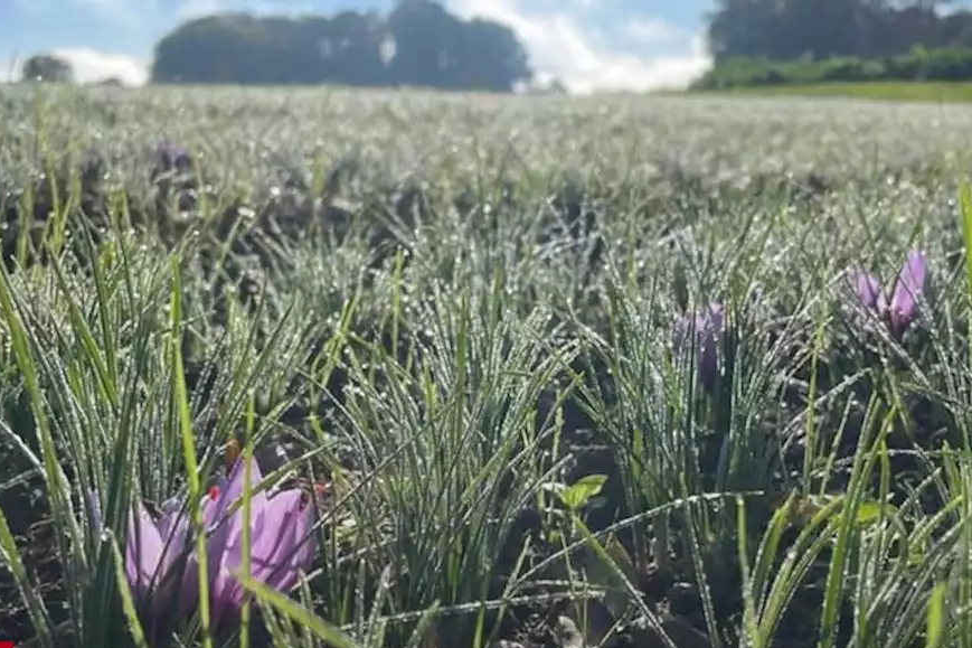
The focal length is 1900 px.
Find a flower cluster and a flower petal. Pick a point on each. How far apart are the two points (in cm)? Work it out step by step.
Flower cluster: pixel (222, 544), depth ≈ 61.6 cm
Flower petal: pixel (267, 548), depth ≈ 62.2 cm
Gap in the image plane ≈ 1.4 cm
Depth gap = 62.2 - 61.6 = 0.6 cm
Total distance = sqrt(gap in the image plane^2 + depth gap^2) = sqrt(1.4^2 + 0.6^2) = 1.5 cm
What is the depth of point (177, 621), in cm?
60.4
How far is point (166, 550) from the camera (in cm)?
59.2
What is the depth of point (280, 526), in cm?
62.6
